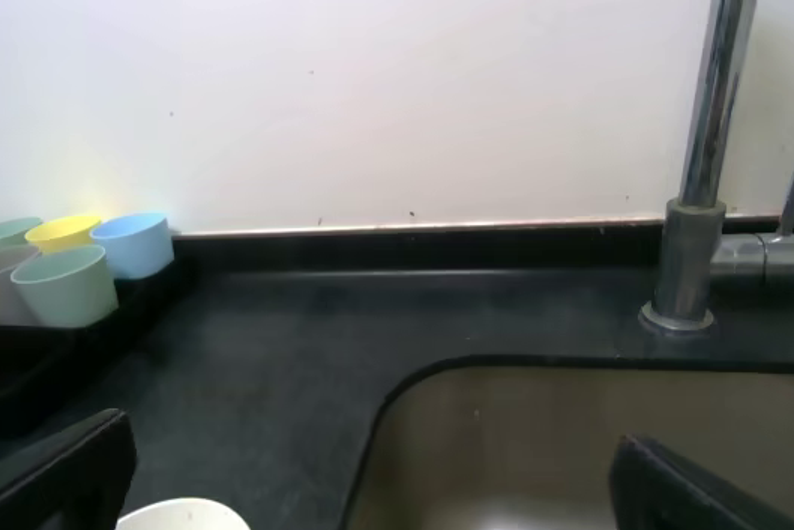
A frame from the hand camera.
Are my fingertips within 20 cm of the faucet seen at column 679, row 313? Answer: No
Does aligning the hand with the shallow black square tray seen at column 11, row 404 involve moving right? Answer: No
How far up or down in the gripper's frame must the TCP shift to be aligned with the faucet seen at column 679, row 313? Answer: Down by 12.5 cm
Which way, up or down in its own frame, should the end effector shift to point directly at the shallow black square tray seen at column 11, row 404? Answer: Down
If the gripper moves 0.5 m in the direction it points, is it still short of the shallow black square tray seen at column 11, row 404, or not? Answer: No
